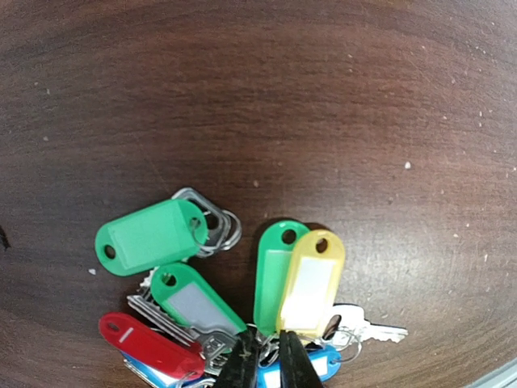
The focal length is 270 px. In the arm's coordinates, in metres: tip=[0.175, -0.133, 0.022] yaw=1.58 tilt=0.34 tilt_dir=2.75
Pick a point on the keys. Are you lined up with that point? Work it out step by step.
Keys: at (270, 291)
Going straight down, the gripper lands at: (265, 327)
Gap right in the picture ≈ 0.002 m
Gap up in the picture ≈ 0.017 m
Picture right, in the arm's axes = (cos(yaw), sin(yaw)) = (cos(1.58), sin(1.58)) = (-0.009, 1.000)
Picture up, in the arm's axes = (-sin(yaw), cos(yaw)) = (-1.000, -0.009)
Move = gap right × picture right + gap up × picture up = 0.002 × (-0.009, 1.000) + 0.017 × (-1.000, -0.009) = (-0.017, 0.002) m
New position = tip + move = (0.175, -0.133) + (-0.017, 0.002) = (0.158, -0.131) m
Length of the move = √((-0.017)² + 0.002²) = 0.017 m
Lined up (within 0.02 m)? 0.017 < 0.02, so yes
